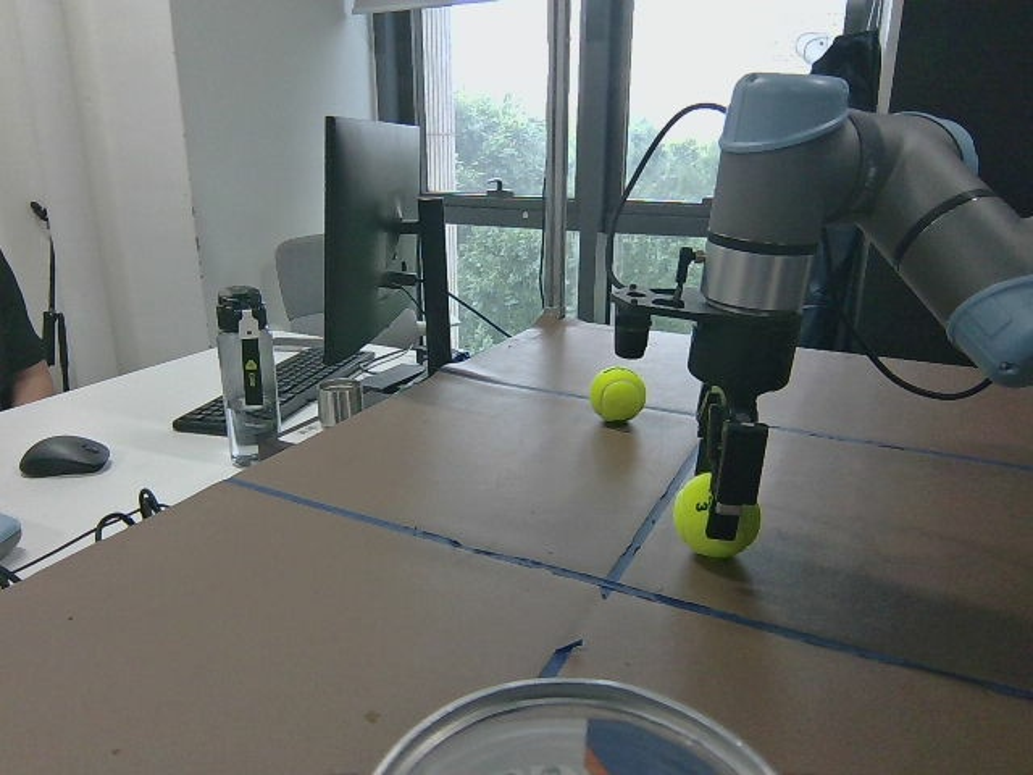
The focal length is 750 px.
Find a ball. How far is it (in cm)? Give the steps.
Pixel: (618, 388)
Opposite edges: (589, 394), (644, 394)
Span in the image = 644 − 589 = 55 px
True span ≈ 6.4 cm
Depth = focal length × true span / span in the image = 750 × 6.4 / 55 = 87.3 cm
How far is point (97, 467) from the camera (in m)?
0.987
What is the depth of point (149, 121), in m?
2.126
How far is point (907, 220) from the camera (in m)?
0.504
